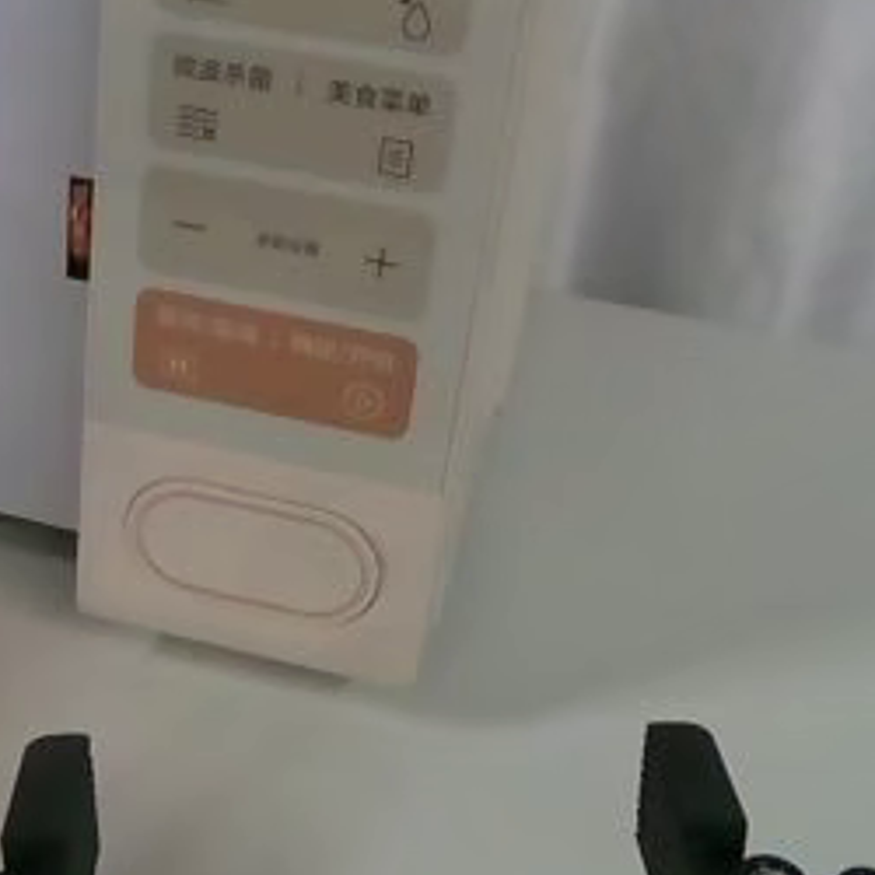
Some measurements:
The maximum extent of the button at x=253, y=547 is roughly 2.3 inches.
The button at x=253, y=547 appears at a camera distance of 11.9 inches.
